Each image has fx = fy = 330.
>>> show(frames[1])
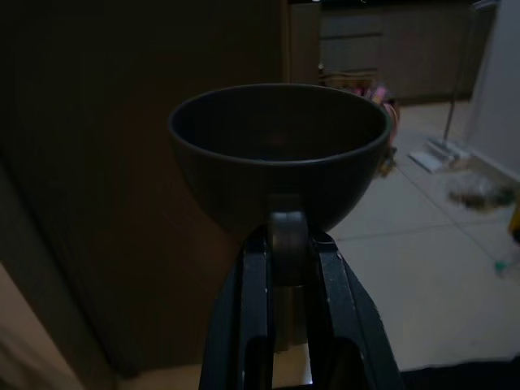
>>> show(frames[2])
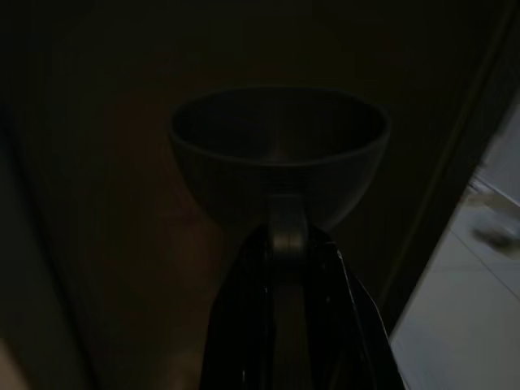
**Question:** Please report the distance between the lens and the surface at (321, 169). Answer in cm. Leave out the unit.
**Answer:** 10.4

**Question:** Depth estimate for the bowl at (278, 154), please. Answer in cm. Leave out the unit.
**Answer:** 19.2

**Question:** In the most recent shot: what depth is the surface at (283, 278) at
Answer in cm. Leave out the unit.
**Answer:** 9.2

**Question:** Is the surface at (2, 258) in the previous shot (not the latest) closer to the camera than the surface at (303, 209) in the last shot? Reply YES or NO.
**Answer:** NO

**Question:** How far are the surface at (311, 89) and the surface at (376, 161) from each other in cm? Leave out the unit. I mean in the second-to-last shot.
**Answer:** 6.7

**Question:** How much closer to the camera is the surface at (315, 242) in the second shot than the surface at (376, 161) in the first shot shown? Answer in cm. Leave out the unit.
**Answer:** 2.7

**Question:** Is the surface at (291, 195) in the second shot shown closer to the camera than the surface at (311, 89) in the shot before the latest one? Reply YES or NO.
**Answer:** YES

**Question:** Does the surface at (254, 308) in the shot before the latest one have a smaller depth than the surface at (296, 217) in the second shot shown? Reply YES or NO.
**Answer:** YES

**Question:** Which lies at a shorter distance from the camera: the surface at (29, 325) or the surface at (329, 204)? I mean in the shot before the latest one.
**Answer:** surface at (329, 204)

